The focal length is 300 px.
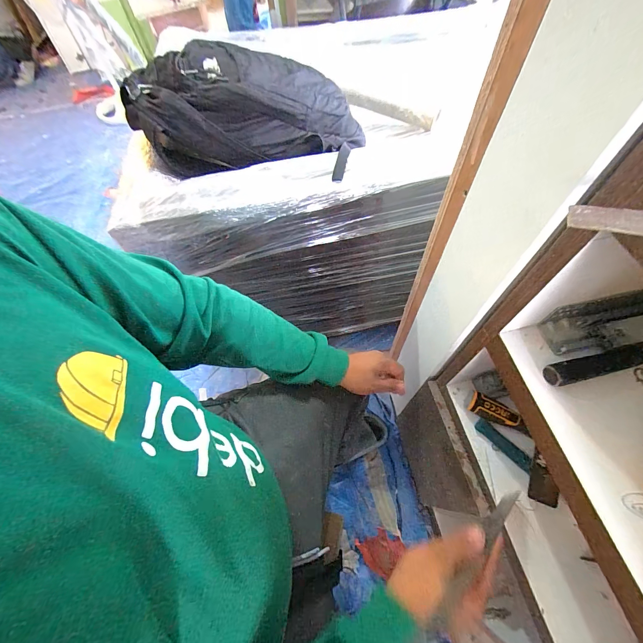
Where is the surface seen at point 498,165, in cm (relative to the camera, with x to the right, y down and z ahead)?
(19.1, -16.8, 32.4)

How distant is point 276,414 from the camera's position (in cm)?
49.6

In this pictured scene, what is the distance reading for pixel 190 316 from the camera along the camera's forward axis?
1.224ft

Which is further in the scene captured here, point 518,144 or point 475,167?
point 475,167

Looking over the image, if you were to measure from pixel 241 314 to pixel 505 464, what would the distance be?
484 mm

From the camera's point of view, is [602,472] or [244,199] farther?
[244,199]

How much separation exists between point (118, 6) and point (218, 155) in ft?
7.009

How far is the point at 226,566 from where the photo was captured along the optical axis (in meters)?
0.242

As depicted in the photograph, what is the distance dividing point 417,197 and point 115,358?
0.530 m

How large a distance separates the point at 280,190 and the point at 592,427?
538mm

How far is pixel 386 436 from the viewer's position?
37.95 inches

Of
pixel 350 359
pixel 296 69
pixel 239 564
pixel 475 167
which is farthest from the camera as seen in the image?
pixel 296 69

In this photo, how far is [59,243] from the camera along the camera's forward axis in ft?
0.756

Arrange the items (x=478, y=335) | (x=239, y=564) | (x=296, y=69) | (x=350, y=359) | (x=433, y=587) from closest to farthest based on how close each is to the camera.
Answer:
(x=239, y=564), (x=433, y=587), (x=478, y=335), (x=350, y=359), (x=296, y=69)

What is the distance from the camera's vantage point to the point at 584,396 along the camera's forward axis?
339 millimetres

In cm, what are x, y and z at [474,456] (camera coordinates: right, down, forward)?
(26.1, 23.0, 51.4)

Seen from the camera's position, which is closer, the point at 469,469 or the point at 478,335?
the point at 478,335

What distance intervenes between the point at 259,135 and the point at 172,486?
0.600 meters

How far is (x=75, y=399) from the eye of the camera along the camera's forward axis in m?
0.193

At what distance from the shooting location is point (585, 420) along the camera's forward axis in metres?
0.329

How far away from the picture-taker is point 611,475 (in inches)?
11.82

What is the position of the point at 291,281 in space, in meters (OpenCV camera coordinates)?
(-0.070, -0.093, 0.702)

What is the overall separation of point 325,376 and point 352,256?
11.81 inches
